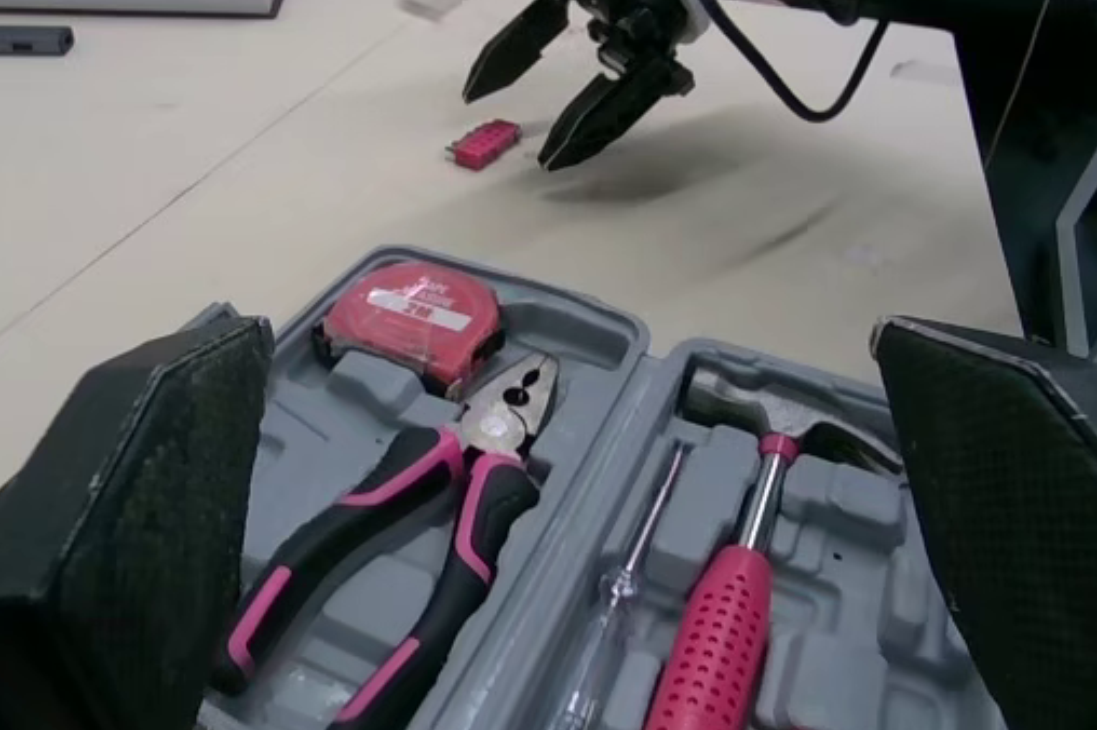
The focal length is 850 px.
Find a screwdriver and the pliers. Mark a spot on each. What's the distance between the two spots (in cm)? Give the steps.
Screwdriver: pixel (696, 722), depth ≈ 19.7 cm
Pliers: pixel (480, 448), depth ≈ 26.2 cm
Offset across the image ≈ 8.2 cm
Depth offset = 26.2 - 19.7 = 6.5 cm
Distance = √(offset across the image² + depth offset²) = √(8.2² + 6.5²) = 10.5 cm
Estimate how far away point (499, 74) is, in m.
0.474
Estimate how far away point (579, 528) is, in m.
0.237
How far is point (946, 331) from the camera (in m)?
0.088
